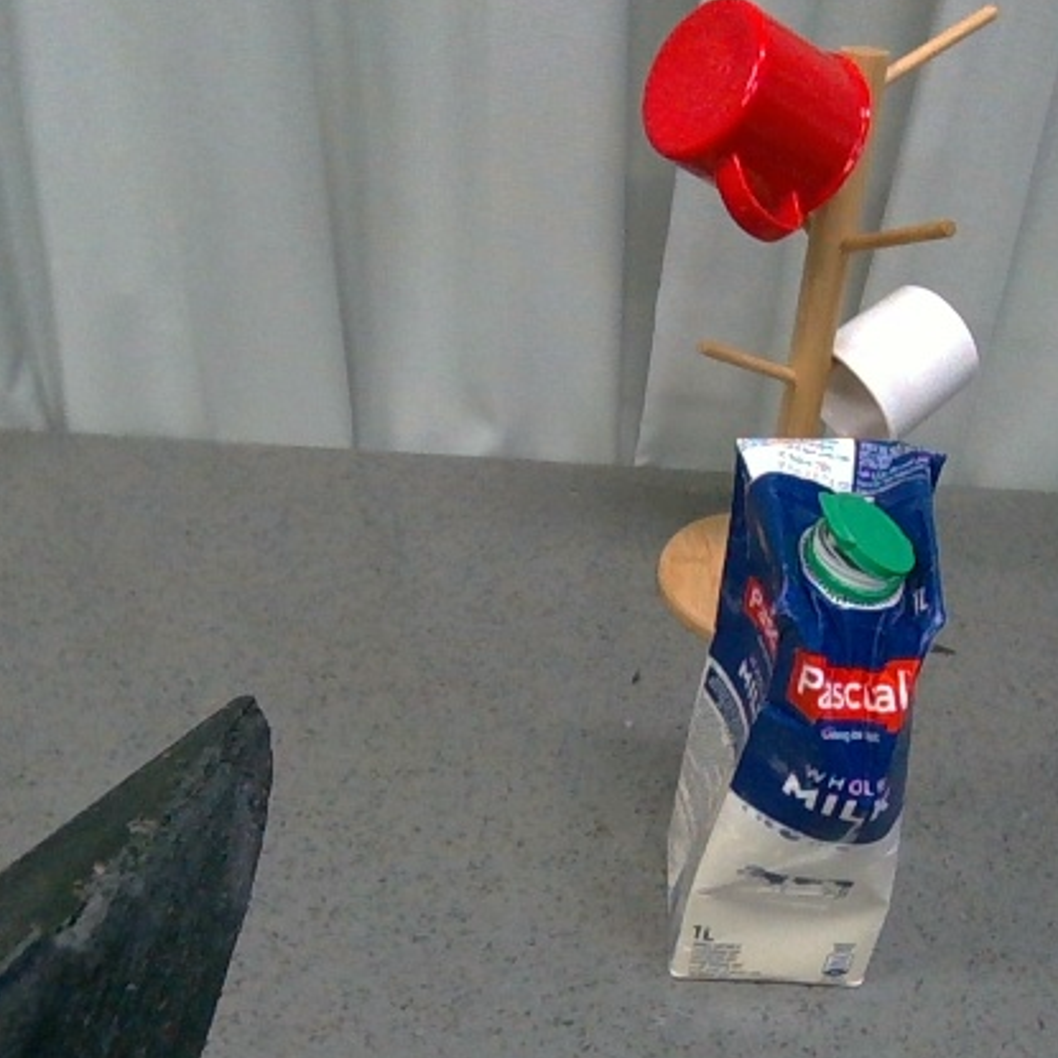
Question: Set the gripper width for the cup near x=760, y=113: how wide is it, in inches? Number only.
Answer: 3.6

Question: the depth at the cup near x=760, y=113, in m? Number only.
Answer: 0.392

